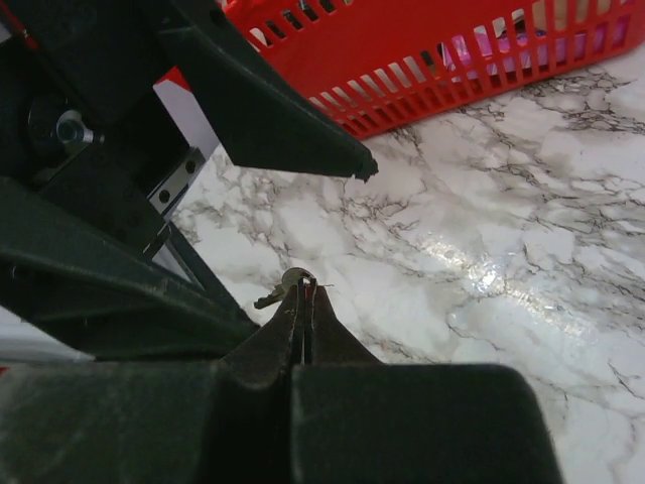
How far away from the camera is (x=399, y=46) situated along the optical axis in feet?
1.13

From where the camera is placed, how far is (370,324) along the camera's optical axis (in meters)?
0.41

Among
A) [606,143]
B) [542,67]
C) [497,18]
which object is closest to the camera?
[497,18]

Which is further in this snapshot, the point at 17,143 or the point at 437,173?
the point at 437,173

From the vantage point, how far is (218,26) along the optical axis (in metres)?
0.15

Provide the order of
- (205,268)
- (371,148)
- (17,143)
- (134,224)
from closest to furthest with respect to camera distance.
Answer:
(17,143), (134,224), (371,148), (205,268)

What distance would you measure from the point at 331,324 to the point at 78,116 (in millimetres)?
123

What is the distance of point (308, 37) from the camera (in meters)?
0.34

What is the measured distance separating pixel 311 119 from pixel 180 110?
586 mm

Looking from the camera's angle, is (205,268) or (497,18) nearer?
(497,18)

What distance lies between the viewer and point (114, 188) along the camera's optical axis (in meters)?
0.15

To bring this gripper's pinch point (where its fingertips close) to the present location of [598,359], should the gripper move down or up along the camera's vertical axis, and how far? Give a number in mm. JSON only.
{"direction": "down", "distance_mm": 67}

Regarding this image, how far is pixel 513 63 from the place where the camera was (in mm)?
364

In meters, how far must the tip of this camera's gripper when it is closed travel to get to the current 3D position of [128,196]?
0.08

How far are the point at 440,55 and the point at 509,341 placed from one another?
0.26 meters

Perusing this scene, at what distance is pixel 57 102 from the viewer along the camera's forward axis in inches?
5.50

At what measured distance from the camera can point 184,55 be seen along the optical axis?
15.2 cm

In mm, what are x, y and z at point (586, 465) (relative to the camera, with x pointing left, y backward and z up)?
(-186, -279, -157)

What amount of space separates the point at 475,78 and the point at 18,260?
399 mm

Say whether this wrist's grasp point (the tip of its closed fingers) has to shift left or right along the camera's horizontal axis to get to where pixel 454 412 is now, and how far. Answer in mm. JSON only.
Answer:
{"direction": "right", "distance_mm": 16}

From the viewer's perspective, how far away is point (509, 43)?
1.117 feet

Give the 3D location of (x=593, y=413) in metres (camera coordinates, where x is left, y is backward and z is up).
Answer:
(-0.196, -0.286, -0.124)

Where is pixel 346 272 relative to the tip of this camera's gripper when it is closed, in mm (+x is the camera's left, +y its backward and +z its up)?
(-30, -301, -13)

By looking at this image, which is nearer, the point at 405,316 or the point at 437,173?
the point at 405,316

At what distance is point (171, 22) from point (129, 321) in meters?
0.11

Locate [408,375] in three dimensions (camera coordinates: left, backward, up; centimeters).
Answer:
(-0.7, -3.3, -1.1)

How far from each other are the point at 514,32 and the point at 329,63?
0.524ft
